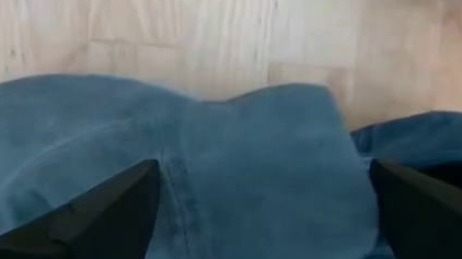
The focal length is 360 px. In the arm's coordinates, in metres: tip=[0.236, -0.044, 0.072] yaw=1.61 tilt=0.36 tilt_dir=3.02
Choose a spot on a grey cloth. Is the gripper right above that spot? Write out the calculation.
Grey cloth: at (266, 223)
Where the gripper would land: (259, 168)
Error right in the picture: about 0.001 m
Error up in the picture: about -0.017 m
Picture right, in the arm's axes = (cos(yaw), sin(yaw)) = (cos(1.61), sin(1.61)) = (-0.039, 0.999)
Picture up, in the arm's axes = (-sin(yaw), cos(yaw)) = (-0.999, -0.039)
Move = error right * picture right + error up * picture up = 0.001 * (-0.039, 0.999) + (-0.017) * (-0.999, -0.039) = (0.017, 0.002) m
New position = tip + move = (0.236, -0.044) + (0.017, 0.002) = (0.253, -0.042) m
Distance to move = sqrt(0.017^2 + 0.002^2) = 0.017 m
Lined up (within 0.02 m)? 0.017 < 0.02, so yes
